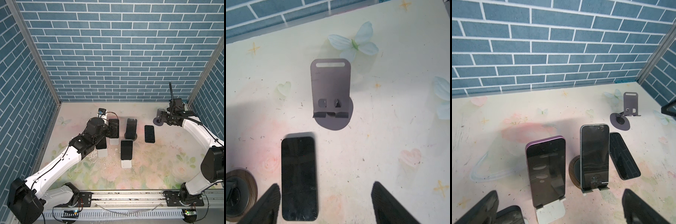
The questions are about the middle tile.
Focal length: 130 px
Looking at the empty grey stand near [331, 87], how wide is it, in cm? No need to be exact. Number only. 6
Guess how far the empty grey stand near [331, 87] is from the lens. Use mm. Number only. 198
